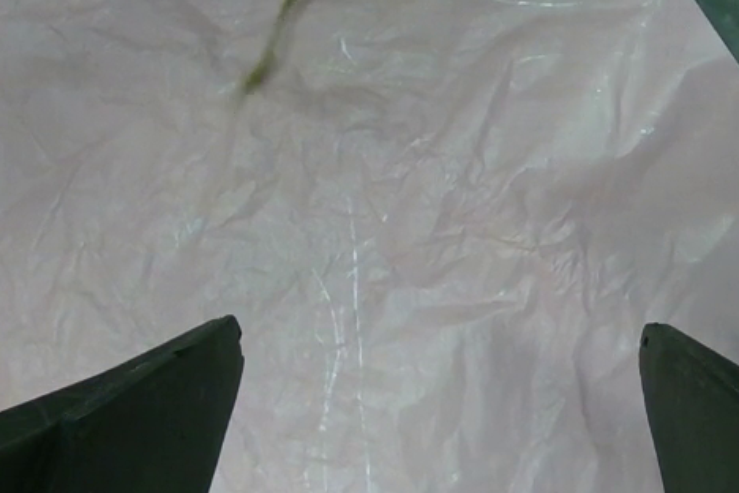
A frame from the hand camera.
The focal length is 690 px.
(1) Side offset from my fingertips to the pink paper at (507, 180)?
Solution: right by 0.023m
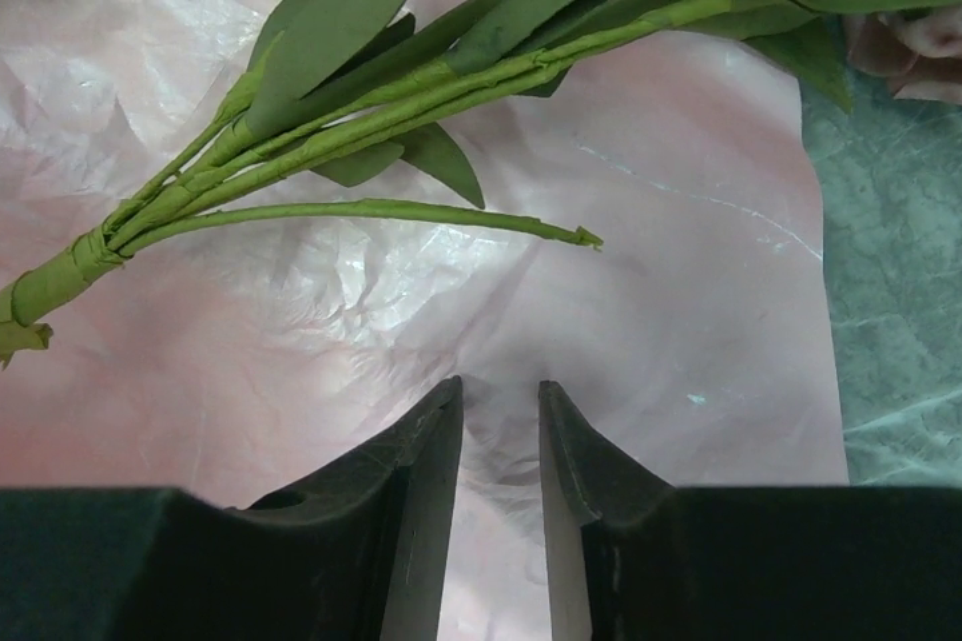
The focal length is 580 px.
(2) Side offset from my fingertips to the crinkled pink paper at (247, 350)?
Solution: left by 0.063m
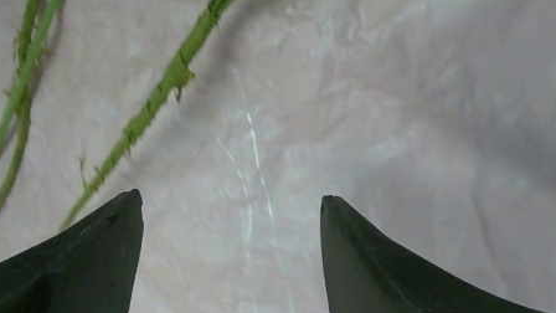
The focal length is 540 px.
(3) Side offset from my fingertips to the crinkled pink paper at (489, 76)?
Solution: right by 0.098m
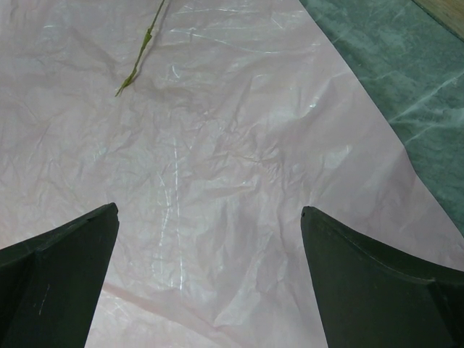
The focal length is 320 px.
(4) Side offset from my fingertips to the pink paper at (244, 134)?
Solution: right by 0.027m
